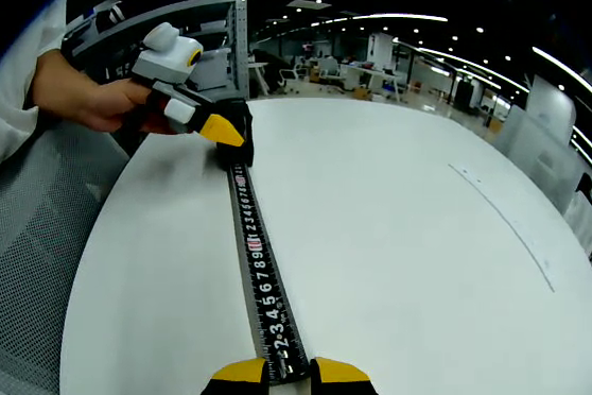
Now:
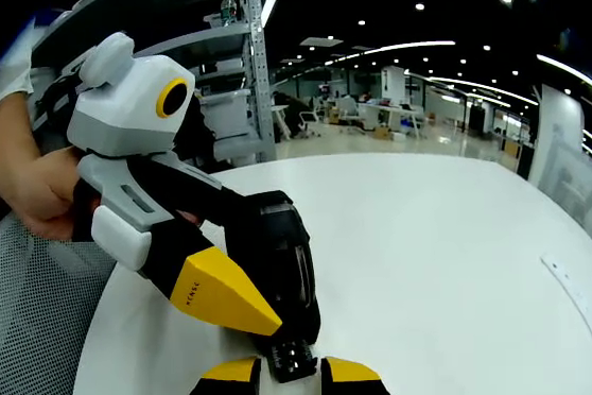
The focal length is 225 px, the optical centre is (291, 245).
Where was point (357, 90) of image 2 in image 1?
[341, 52]
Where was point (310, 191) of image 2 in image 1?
[269, 116]
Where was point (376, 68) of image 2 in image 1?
[363, 33]
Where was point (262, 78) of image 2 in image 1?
[242, 39]
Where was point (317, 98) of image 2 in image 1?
[300, 57]
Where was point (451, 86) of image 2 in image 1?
[441, 59]
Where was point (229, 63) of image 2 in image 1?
[213, 24]
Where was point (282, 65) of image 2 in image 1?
[267, 24]
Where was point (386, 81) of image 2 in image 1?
[373, 46]
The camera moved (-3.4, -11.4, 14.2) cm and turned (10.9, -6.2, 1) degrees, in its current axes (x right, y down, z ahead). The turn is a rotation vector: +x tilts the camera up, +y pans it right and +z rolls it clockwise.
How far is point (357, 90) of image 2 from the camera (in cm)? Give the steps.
Match in image 1: (341, 52)
Lens distortion: too large to triangulate
Depth ≈ 493.8 cm
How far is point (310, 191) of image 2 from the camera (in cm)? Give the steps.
Match in image 1: (269, 116)
Lens distortion: too large to triangulate
Depth ≈ 36.1 cm
